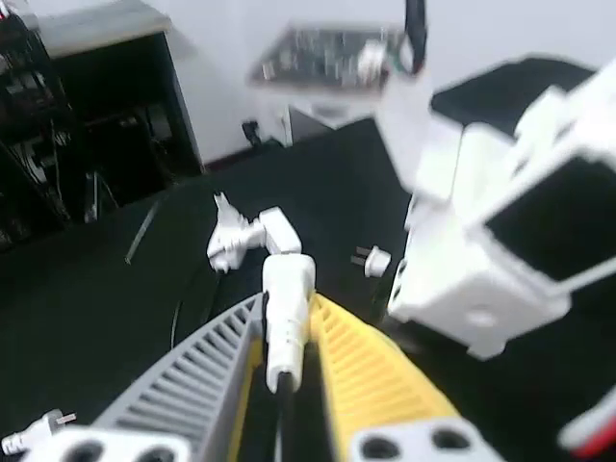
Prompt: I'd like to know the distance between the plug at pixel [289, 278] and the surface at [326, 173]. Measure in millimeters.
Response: 390mm

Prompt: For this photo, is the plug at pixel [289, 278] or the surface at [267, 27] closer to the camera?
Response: the plug at pixel [289, 278]

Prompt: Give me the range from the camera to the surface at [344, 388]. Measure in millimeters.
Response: 91mm

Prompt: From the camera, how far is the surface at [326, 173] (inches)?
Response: 20.1in

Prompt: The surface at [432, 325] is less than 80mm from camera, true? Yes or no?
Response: no

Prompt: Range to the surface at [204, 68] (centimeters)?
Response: 157.3cm

